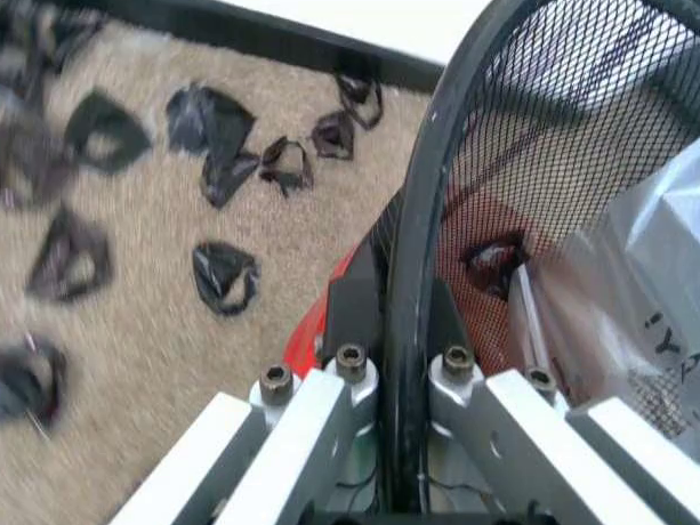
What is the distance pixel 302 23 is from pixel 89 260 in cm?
28.3

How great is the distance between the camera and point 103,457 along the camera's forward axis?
31.4 centimetres

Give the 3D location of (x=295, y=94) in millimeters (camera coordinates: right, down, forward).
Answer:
(-66, -153, 450)

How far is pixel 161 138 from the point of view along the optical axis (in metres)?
0.379

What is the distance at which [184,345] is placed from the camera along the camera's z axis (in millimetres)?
357

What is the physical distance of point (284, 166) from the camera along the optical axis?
42.8cm

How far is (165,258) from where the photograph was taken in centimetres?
36.3

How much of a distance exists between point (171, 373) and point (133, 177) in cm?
15.0

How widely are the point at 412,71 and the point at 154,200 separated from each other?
34.2 centimetres

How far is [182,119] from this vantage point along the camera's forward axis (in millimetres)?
390

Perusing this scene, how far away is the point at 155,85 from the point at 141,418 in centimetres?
25.1

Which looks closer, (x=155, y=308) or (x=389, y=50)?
(x=155, y=308)

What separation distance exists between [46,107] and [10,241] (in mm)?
98

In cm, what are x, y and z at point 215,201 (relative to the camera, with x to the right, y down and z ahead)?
(-14.2, -4.8, 39.1)

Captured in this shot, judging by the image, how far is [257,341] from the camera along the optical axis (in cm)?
38.5

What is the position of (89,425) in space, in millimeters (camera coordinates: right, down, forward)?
(-224, 105, 314)

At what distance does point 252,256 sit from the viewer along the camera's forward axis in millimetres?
398

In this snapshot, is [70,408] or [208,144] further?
[208,144]

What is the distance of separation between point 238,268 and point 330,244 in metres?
0.109

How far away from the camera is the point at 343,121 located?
18.56 inches
